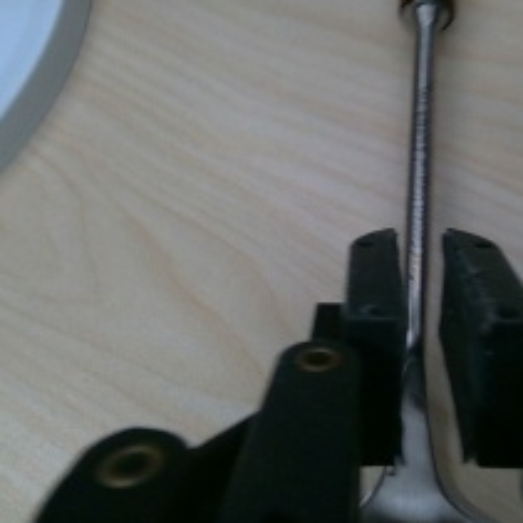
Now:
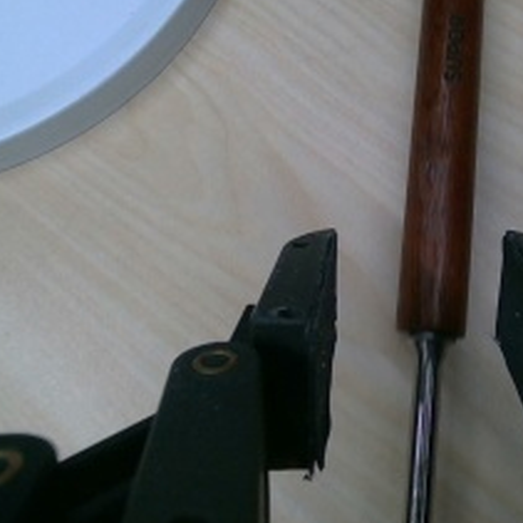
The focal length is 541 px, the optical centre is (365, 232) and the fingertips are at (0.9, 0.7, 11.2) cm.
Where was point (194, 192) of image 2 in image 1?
[52, 268]
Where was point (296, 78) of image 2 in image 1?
[147, 140]
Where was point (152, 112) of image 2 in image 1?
[7, 197]
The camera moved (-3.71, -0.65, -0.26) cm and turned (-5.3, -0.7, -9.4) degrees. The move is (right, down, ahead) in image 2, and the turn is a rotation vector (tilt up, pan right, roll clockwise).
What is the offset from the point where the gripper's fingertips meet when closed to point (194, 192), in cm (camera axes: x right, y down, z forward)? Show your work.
Same point in image 1: (52, 268)
Lens distortion: small
Corrected for the turn = (52, 268) rotated by (5.3, 0.7, 9.4) degrees = (62, 167)
Shift in x = 62 - 194 = -132 px
Pixels from centre = 62 - 365 = -303 px
Depth = (focal length * move right - pixels from centre * move ahead) / shift = (541 * (-3.71) - (-303) * (-0.26)) / (-132) = (-2007.11 - 78.78) / (-132) = -2085.89 / (-132) = 15.8 cm
Right of the camera = (x - centre x) * depth / focal length = (194 - 365) * 15.8 / 541 = -5.0 cm
Down from the camera = (y - centre y) * depth / focal length = (192 - 232) * 15.8 / 541 = -1.2 cm
Offset = (right, down, depth) - fingertips = (-5.0, -1.2, 15.8) - (0.9, 0.7, 11.2) = (-5.9, -1.9, 4.6) cm
Is that point where the fingertips would close? no
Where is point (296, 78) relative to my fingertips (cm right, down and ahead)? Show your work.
Same point in image 1: (147, 140)
Lens distortion: small
Corrected for the turn = (147, 140) rotated by (5.3, 0.7, 9.4) degrees = (172, 53)
Shift in x = 172 - 296 = -124 px
Pixels from centre = 172 - 365 = -193 px
Depth = (focal length * move right - pixels from centre * move ahead) / shift = (541 * (-3.71) - (-193) * (-0.26)) / (-124) = (-2007.11 - 50.18) / (-124) = -2057.29 / (-124) = 16.6 cm
Right of the camera = (x - centre x) * depth / focal length = (296 - 365) * 16.6 / 541 = -2.1 cm
Down from the camera = (y - centre y) * depth / focal length = (78 - 232) * 16.6 / 541 = -4.7 cm
Offset = (right, down, depth) - fingertips = (-2.1, -4.7, 16.6) - (0.9, 0.7, 11.2) = (-3.0, -5.4, 5.4) cm
Is that point where the fingertips would close? no
